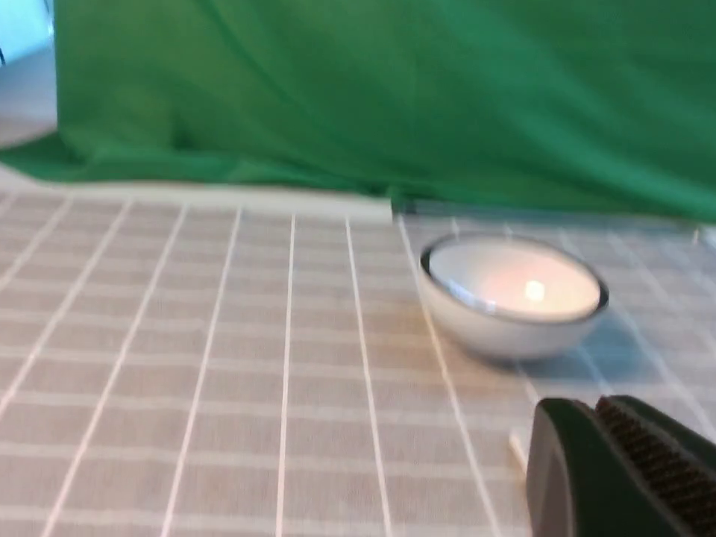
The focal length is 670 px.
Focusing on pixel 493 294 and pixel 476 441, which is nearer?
pixel 476 441

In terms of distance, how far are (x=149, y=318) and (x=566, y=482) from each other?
1.200 feet

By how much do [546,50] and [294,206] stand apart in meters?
0.261

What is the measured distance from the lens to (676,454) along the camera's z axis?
96 mm

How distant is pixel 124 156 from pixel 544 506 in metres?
0.561

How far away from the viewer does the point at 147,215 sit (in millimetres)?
557

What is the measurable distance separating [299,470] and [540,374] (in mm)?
173

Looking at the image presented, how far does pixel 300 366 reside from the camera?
39.7 centimetres

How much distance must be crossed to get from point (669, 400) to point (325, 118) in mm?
369

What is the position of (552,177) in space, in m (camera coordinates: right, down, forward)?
(0.185, -0.087, 0.654)

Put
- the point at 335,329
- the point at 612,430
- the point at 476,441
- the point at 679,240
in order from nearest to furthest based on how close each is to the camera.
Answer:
the point at 612,430 → the point at 476,441 → the point at 335,329 → the point at 679,240

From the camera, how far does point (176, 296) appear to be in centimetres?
45.1

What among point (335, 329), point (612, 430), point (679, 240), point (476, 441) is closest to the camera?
point (612, 430)

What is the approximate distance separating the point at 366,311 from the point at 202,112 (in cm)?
27.4

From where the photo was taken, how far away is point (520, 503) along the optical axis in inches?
12.64

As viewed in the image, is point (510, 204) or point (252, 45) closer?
point (252, 45)

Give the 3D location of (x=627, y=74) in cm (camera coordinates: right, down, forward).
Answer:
(24.1, -17.4, 62.2)

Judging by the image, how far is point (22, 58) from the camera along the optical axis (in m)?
0.992

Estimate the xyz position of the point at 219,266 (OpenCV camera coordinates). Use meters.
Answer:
(-0.102, -0.001, 0.494)

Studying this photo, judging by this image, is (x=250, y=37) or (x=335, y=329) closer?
(x=335, y=329)

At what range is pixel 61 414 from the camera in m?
0.337

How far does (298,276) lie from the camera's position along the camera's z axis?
1.626 ft

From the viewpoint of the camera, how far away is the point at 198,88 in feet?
1.985
